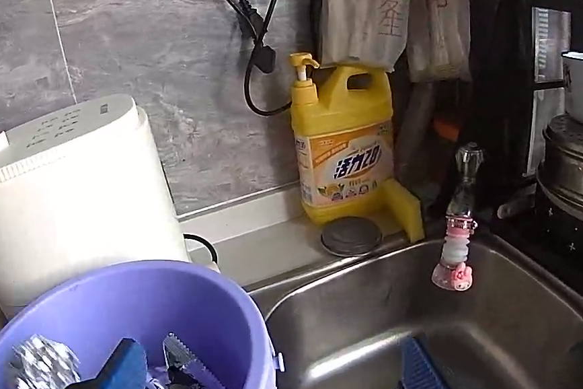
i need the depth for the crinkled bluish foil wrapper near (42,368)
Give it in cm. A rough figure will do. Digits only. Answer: 23
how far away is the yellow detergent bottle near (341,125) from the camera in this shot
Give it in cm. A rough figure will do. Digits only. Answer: 51
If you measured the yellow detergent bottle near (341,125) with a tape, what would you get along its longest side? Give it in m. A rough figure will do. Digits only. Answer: 0.21
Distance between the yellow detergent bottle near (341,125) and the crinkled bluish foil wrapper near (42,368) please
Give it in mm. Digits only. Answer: 431
